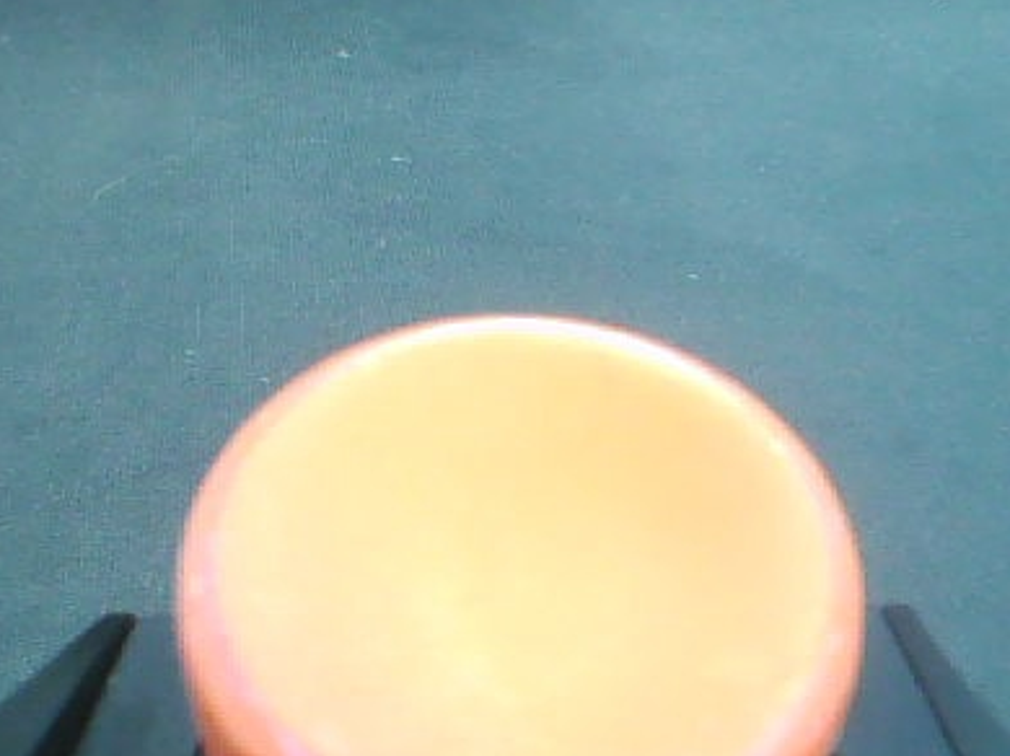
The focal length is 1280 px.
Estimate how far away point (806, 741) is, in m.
0.08
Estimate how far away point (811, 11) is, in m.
0.83
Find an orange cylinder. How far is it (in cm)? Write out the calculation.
Location: (519, 612)
Endpoints: (185, 661), (858, 661)
Size in the image = 858 - 185 = 673 px
Real size ≈ 4.4 cm
Depth = focal length · real size / size in the image = 1280 · 4.4 / 673 = 8.4 cm
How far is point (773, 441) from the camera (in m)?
0.10
